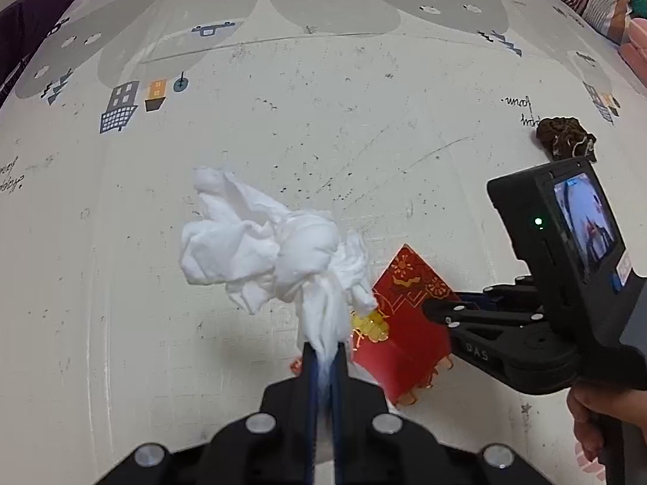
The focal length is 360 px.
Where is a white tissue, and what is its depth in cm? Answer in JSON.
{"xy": [265, 248], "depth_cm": 12.4}
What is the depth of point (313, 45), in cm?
45.9
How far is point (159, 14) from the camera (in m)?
0.520
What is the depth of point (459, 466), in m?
0.067
